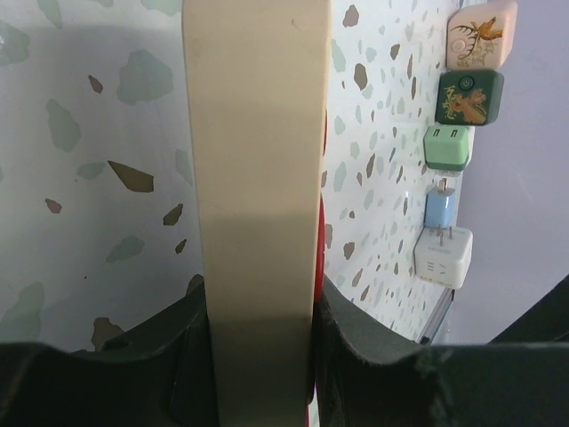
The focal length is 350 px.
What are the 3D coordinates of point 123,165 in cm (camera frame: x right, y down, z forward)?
(-5.6, -1.7, 11.5)

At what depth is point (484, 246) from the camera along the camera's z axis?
659 millimetres

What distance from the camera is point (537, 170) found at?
56.5cm

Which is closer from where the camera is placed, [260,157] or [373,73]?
[260,157]

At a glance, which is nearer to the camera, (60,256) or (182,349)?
(182,349)

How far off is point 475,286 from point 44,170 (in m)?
0.766

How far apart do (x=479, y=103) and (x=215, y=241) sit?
14.78 inches

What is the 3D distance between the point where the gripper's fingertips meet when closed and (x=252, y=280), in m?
0.059

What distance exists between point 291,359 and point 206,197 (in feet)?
0.181

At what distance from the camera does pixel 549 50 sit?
1.648 feet

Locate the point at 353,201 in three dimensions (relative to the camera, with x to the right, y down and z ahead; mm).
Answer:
(48, -11, 264)

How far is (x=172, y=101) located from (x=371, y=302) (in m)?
0.278

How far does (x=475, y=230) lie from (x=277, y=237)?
0.675 meters

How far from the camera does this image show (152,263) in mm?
132

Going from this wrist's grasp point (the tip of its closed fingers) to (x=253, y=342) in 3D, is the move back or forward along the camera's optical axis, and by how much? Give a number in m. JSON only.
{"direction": "back", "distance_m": 0.050}

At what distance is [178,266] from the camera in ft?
0.465

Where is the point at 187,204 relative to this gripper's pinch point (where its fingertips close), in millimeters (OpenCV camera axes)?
(-33, -29, -9)

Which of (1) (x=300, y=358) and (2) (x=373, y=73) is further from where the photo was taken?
(2) (x=373, y=73)

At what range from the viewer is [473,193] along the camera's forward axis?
632 millimetres

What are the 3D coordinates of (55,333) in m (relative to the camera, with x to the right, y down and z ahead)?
(-0.074, 0.037, 0.108)

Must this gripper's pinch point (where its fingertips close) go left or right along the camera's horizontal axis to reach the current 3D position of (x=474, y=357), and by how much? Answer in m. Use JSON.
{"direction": "right", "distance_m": 0.026}

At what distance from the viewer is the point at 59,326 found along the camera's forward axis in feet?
0.354

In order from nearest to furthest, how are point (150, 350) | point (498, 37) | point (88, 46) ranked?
point (150, 350) → point (88, 46) → point (498, 37)

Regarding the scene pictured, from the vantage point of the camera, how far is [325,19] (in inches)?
2.67

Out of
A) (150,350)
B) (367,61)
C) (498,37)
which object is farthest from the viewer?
(498,37)

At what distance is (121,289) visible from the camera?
0.123 m

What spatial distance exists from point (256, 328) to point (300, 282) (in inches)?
0.73
